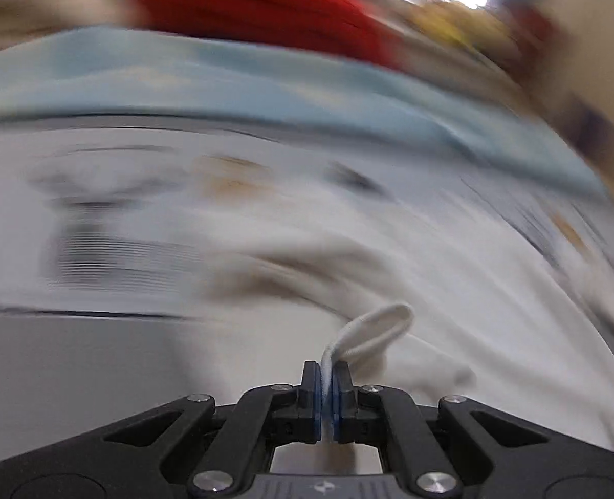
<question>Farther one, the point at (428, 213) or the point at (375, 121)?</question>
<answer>The point at (375, 121)</answer>
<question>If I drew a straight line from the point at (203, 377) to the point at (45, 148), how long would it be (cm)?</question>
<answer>38.2 cm</answer>
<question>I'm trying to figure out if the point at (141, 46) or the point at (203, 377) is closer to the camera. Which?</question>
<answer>The point at (203, 377)</answer>
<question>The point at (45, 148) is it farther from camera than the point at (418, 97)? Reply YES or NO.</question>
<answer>NO</answer>
